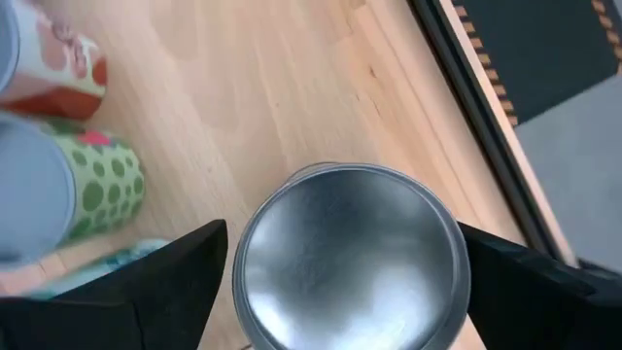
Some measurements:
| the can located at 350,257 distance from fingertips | 22mm |
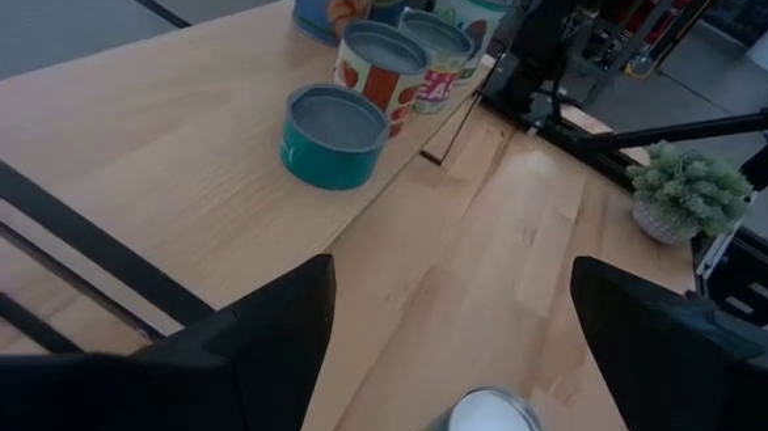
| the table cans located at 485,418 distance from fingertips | 192mm |
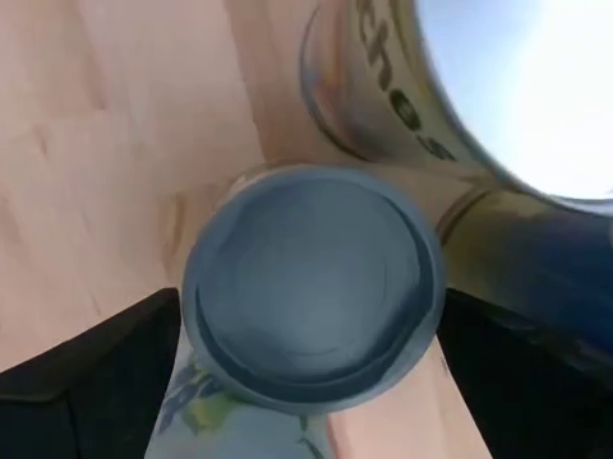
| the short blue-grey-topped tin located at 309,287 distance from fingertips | 8mm |
